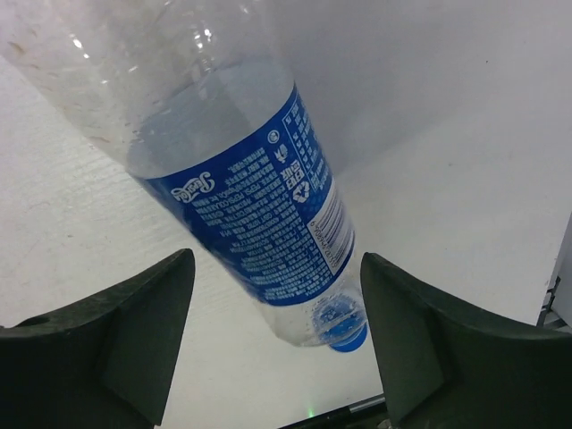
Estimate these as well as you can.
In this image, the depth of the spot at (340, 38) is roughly 13.7 cm.
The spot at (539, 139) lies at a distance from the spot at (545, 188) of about 4.2 cm.
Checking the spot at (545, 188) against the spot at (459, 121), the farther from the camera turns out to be the spot at (545, 188).
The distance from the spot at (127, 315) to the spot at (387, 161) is 14.0 cm.
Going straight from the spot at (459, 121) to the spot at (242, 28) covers 11.3 cm.
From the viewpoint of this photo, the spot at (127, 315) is 8.6 cm away.
